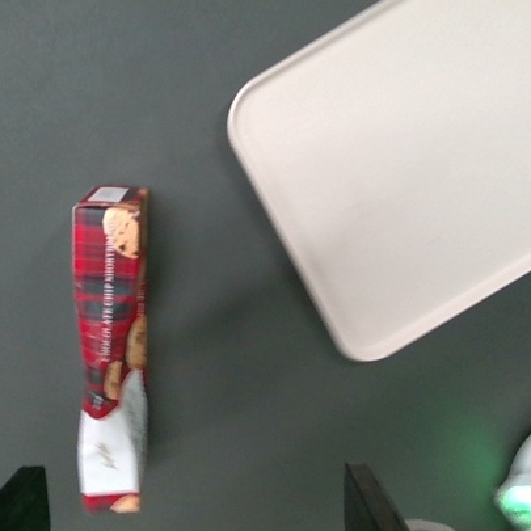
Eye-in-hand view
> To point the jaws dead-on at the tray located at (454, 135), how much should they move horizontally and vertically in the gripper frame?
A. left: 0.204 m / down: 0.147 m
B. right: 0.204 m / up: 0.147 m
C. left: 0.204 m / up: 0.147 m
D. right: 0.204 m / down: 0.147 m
B.
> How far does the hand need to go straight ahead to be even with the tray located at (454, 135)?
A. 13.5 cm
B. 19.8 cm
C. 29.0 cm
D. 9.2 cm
C.
